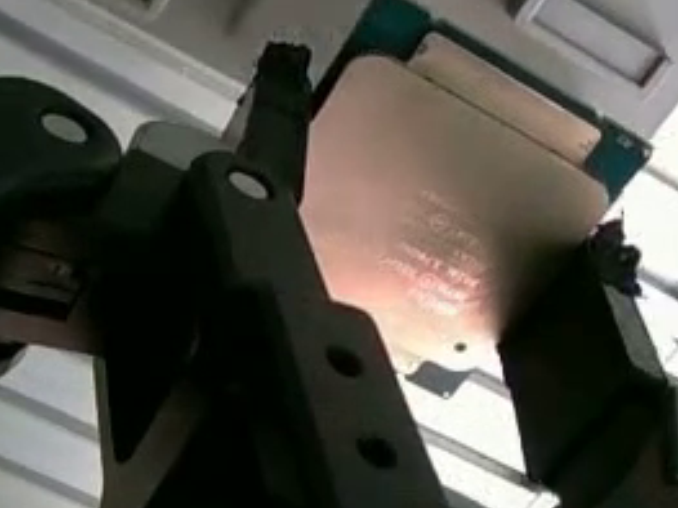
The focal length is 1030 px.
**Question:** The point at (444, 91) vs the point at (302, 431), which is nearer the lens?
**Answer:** the point at (302, 431)

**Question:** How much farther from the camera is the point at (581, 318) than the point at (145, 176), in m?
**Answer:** 0.029 m

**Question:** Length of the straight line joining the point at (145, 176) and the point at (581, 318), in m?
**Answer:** 0.064 m

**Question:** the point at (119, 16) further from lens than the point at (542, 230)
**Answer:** yep

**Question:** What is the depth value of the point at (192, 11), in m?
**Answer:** 0.361 m

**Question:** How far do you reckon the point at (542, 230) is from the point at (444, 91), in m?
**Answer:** 0.025 m

